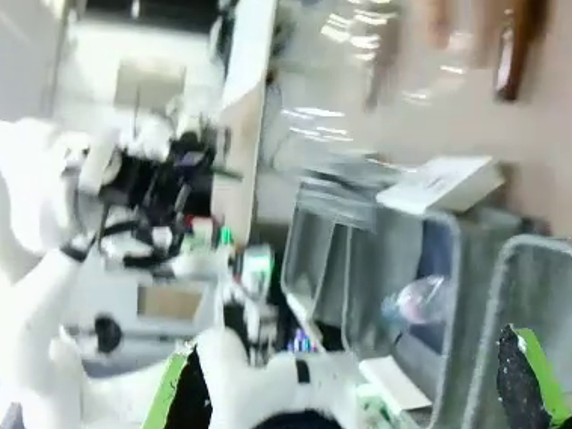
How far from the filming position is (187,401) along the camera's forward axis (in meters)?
0.124

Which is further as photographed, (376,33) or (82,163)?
(376,33)

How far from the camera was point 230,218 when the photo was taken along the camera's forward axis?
86.81 inches

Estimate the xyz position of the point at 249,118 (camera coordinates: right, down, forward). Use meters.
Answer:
(-0.149, -0.386, 2.191)

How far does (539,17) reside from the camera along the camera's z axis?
0.494m

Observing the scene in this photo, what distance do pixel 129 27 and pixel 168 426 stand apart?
4.744m

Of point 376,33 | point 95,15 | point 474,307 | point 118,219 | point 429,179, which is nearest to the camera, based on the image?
point 474,307

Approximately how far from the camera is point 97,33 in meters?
4.337

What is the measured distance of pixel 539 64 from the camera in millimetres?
497

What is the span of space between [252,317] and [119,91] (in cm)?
323.6

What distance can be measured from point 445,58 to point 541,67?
194mm

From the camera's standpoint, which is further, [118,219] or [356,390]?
[356,390]

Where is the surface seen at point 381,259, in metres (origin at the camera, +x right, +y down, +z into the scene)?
(0.125, 0.059, 0.713)

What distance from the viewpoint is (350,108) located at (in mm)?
995

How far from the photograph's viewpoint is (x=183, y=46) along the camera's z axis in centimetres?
445.8

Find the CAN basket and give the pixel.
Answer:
(489, 305)

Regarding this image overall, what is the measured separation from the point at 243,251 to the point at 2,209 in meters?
2.547

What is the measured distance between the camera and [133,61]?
14.589ft
